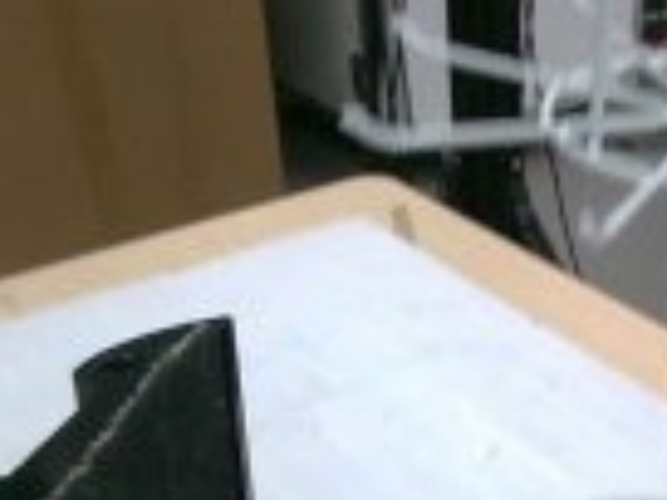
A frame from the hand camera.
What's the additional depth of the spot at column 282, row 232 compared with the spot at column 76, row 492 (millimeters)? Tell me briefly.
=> Estimated 701 mm.
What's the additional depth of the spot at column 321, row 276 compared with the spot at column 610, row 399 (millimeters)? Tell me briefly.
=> Estimated 156 mm.
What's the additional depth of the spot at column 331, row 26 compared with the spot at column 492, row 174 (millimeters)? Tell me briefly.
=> Estimated 838 mm.
